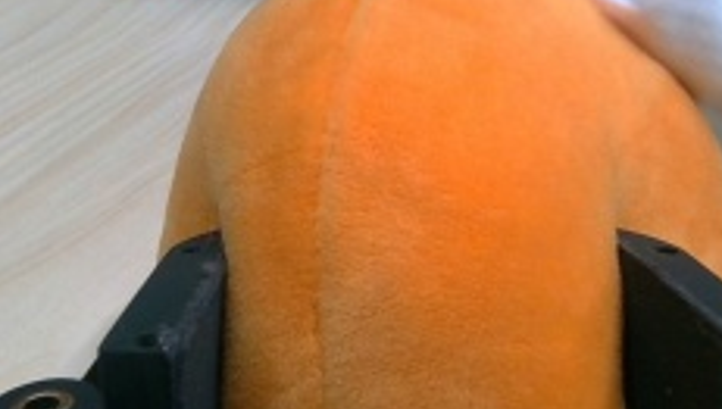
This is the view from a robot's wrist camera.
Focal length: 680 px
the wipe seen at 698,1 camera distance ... 12.2 cm
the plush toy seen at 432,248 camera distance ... 7.7 cm
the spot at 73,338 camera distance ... 17.5 cm
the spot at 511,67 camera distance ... 8.8 cm
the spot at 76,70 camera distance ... 26.0 cm
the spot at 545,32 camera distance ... 9.4 cm
